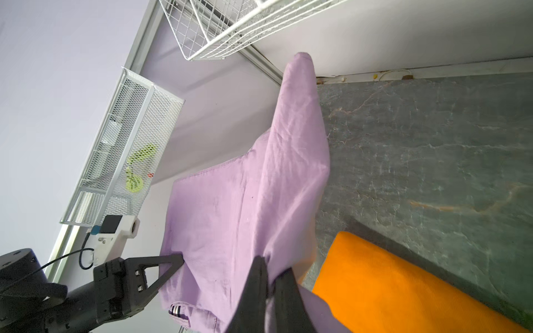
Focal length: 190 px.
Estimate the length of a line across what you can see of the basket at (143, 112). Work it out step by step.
Physical size ≈ 14.7 cm
Edge pixels: (93, 146), (155, 171)
Apparent size = √((155 - 93)² + (171 - 146)²) = 67 px
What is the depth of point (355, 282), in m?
0.276
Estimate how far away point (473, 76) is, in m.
0.264
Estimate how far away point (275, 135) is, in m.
0.112
